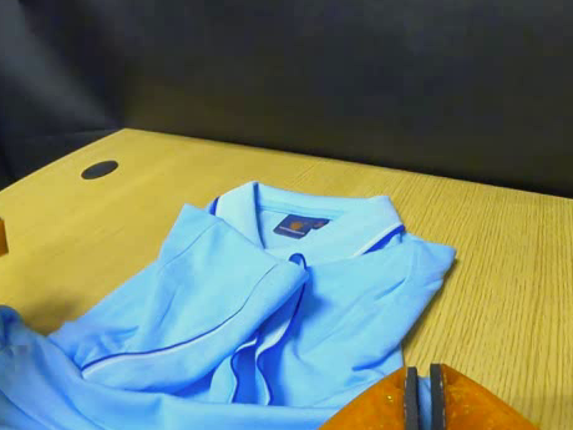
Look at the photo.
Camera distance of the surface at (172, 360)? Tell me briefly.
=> Its depth is about 20.6 cm.
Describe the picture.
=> A light blue collared shirt, partly folded over, lies on a wooden table in front of a dark backdrop, with an orange gripper at the bottom edge.
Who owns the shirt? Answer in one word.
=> Unknown
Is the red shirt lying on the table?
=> The shirt is light blue.
